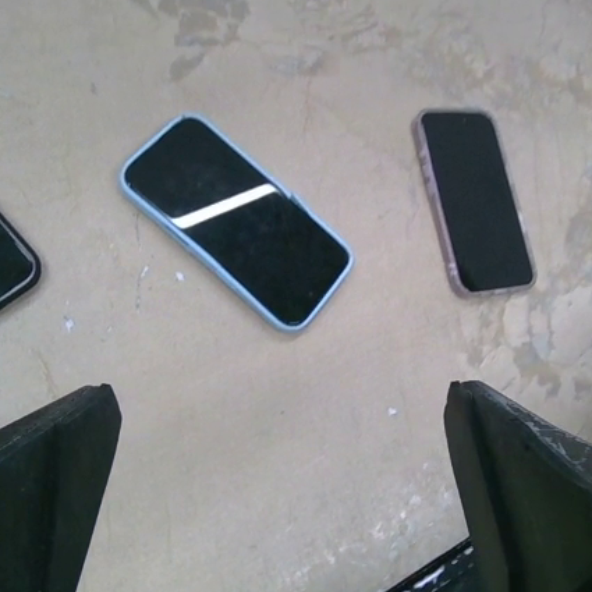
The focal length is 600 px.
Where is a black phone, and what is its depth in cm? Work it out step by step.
Pixel: (460, 152)
Endpoints: (451, 110), (495, 291)
Apparent size = sqrt((495 - 451)**2 + (291 - 110)**2) = 186 px
Actual size ~ 14.8 cm
Distance from the camera = focal length * actual size / apparent size = 600 * 14.8 / 186 = 47.7 cm
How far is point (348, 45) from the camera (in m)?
0.47
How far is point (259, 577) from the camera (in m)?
0.34
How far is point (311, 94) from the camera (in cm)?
44.3
